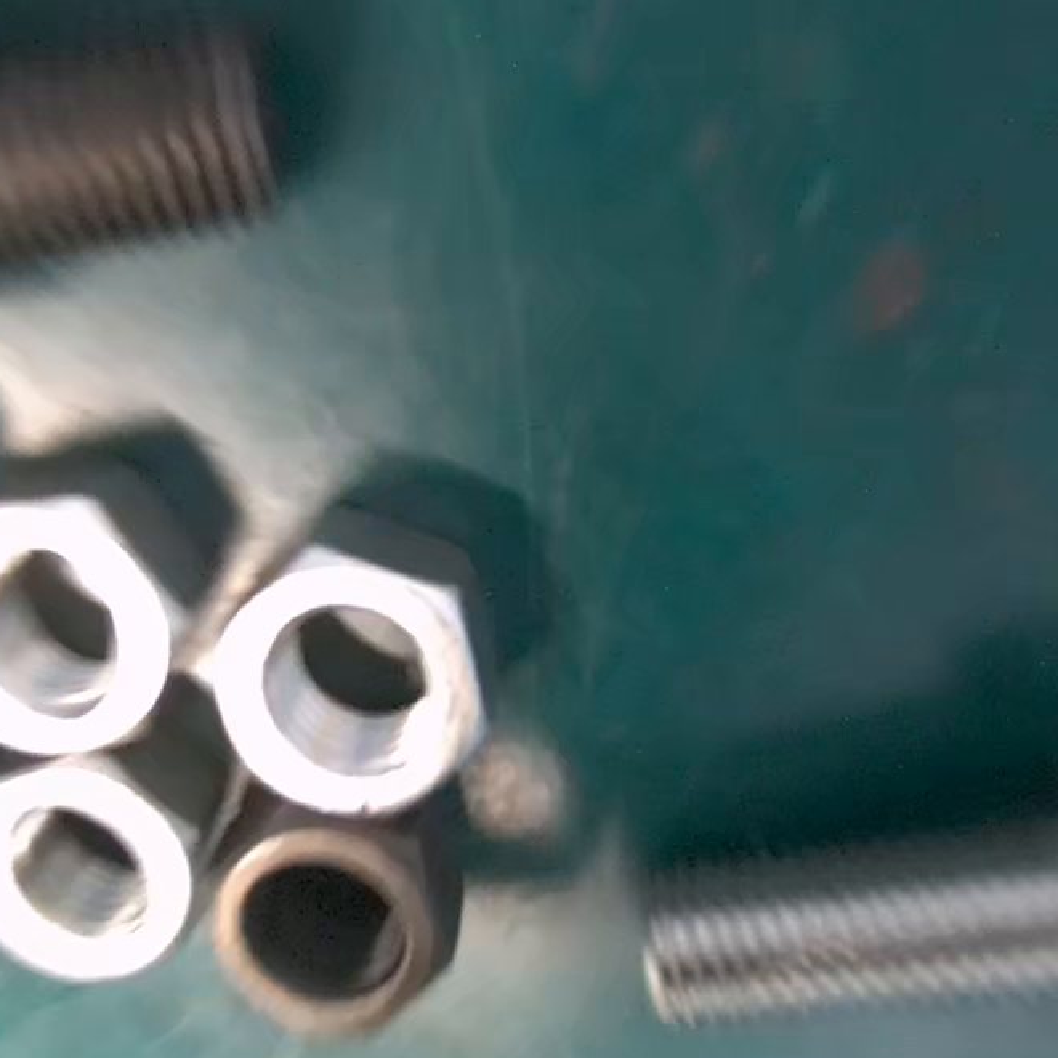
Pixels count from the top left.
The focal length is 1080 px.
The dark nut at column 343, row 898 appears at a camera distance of 0.11 metres.
